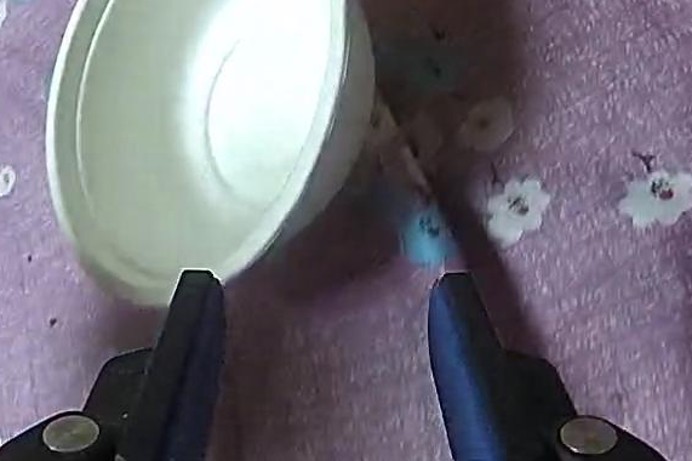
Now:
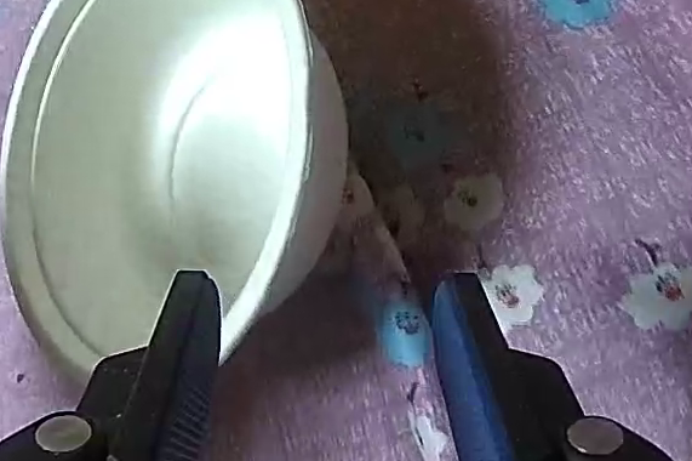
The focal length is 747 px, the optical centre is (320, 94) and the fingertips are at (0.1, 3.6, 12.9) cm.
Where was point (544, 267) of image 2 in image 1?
[551, 179]
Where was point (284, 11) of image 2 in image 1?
out of view
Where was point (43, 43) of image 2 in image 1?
[89, 2]
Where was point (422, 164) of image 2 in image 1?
[440, 95]
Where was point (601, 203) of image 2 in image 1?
[600, 122]
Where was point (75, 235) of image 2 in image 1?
[118, 178]
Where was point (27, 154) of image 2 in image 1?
[73, 105]
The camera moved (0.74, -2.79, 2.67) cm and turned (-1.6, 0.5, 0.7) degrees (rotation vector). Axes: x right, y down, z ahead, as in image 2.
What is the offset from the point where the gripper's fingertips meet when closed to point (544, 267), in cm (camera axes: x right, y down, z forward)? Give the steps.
Same point in image 1: (551, 179)
Lens distortion: noticeable, but triangulation still works here
Corrected for the turn = (551, 179) rotated by (1.6, -0.5, -0.7) degrees = (544, 155)
Parallax in y = 155 - 267 = -112 px
Pixels from centre = 155 - 94 = 61 px
Depth = (focal length × move down - pixels from centre × move ahead) / parallax = (747 × (-2.79) - 61 × 2.67) / (-112) = (-2084.13 - 162.87) / (-112) = -2247 / (-112) = 20.1 cm
Right of the camera ≈ 6.3 cm
Down from the camera ≈ 4.9 cm
From the fingertips = (right, down, depth) - fingertips = (6.3, 4.9, 20.1) - (0.1, 3.6, 12.9) = (6.2, 1.3, 7.2) cm
Between the fingers? no
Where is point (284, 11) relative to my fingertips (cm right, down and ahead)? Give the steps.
Same point in image 1: out of view, so can't triangulate
Depth by eye ≈ 18.1 cm
Right of the camera = (x - centre x) × depth / focal length = (284 - 320) × 18.1 / 747 = -0.9 cm
Down from the camera = (y - centre y) × depth / focal length = (11 - 94) × 18.1 / 747 = -2.0 cm
From the fingertips = (right, down, depth) - fingertips = (-0.9, -2.0, 18.1) - (0.1, 3.6, 12.9) = (-1.0, -5.6, 5.2) cm
Between the fingers? no
